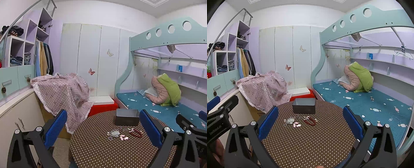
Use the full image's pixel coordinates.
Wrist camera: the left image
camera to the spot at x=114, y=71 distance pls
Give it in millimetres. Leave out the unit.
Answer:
1791
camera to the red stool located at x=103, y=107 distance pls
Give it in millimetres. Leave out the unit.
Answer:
1512
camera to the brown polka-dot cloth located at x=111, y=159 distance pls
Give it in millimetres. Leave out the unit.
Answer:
258
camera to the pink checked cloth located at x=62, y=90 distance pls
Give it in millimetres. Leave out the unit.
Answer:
898
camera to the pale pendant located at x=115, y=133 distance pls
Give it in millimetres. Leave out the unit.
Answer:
403
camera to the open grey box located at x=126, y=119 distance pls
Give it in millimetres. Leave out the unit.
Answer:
466
